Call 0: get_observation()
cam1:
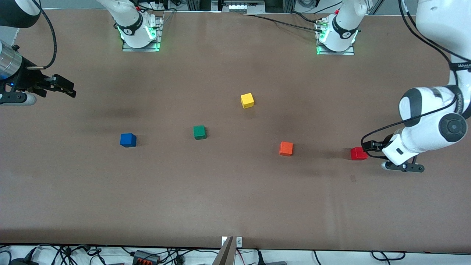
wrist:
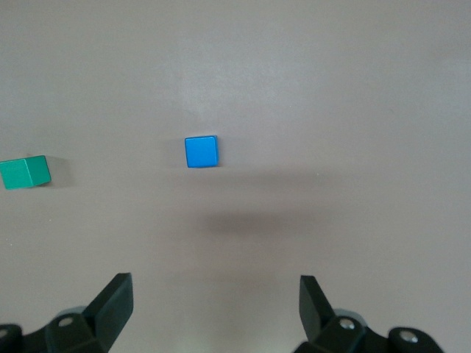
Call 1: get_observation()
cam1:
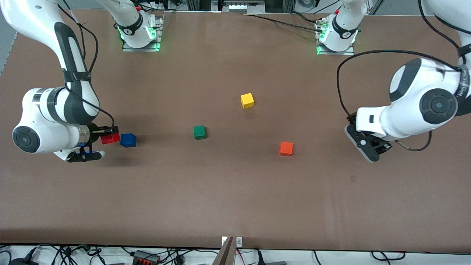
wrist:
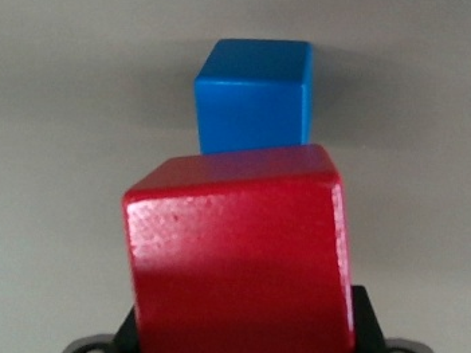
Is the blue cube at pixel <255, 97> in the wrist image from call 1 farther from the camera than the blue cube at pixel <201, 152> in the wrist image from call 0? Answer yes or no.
No.
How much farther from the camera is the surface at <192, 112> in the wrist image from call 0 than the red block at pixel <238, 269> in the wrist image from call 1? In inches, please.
15.0 inches.
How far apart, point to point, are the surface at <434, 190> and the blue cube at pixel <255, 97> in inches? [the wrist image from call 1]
5.2 inches.
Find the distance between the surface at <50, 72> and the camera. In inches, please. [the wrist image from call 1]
11.4 inches.
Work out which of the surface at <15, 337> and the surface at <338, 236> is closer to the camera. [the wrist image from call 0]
The surface at <15, 337>.
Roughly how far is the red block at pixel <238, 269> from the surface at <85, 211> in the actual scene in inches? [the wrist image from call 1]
9.5 inches.
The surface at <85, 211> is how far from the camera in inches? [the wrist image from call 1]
13.6 inches.
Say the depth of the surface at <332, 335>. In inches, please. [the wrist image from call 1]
4.9 inches.
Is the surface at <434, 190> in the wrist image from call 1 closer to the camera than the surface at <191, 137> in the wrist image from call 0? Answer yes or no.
Yes.
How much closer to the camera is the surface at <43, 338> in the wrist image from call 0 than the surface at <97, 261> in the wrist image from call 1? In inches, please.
10.6 inches.
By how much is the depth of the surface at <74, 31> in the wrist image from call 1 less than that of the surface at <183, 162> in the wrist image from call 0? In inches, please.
9.8 inches.
